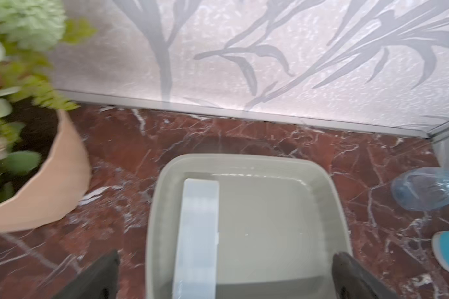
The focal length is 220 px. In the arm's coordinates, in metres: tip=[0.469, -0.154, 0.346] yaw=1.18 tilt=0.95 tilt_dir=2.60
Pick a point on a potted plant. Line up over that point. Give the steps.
Potted plant: pixel (3, 169)
Going straight down, the gripper lands at: (185, 259)
Offset right in the picture ≈ -0.221 m
Offset up in the picture ≈ 0.088 m
Picture right, in the arm's axes = (cos(yaw), sin(yaw)) = (cos(1.18), sin(1.18)) = (0.381, 0.925)
Picture up, in the arm's axes = (-sin(yaw), cos(yaw)) = (-0.925, 0.381)
Move = offset right × picture right + offset up × picture up = -0.221 × (0.381, 0.925) + 0.088 × (-0.925, 0.381) = (-0.166, -0.171) m
New position = tip + move = (0.469, -0.154) + (-0.166, -0.171) = (0.303, -0.325) m
Distance to move = √((-0.166)² + (-0.171)²) = 0.238 m
Lined up before moving (within 0.02 m)? 0.238 ≥ 0.02, so no
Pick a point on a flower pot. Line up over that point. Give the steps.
Flower pot: pixel (48, 196)
Going straight down, the gripper lands at: (185, 259)
Offset right in the picture ≈ -0.179 m
Offset up in the picture ≈ 0.067 m
Picture right, in the arm's axes = (cos(yaw), sin(yaw)) = (cos(1.18), sin(1.18)) = (0.381, 0.925)
Picture up, in the arm's axes = (-sin(yaw), cos(yaw)) = (-0.925, 0.381)
Move = offset right × picture right + offset up × picture up = -0.179 × (0.381, 0.925) + 0.067 × (-0.925, 0.381) = (-0.130, -0.140) m
New position = tip + move = (0.469, -0.154) + (-0.130, -0.140) = (0.339, -0.294) m
Distance to move = √((-0.130)² + (-0.140)²) = 0.191 m
Lined up before moving (within 0.02 m)? 0.191 ≥ 0.02, so no
